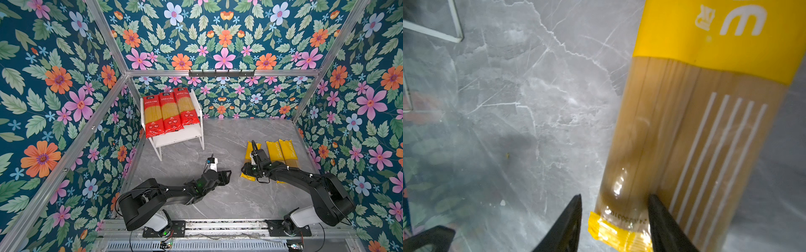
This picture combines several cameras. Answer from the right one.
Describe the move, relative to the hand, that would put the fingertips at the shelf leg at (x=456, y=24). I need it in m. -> left 0.231 meters; up 0.115 meters; forward 0.189 meters
